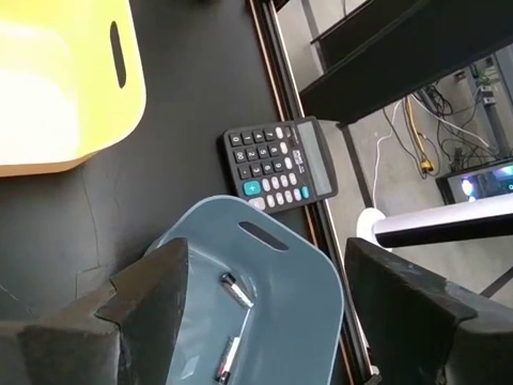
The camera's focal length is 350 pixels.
> Sideways, where's the blue bin near x=298, y=280 compared to the fingertips? Round it. Tell me briefly.
Best guess: 6cm to the right.
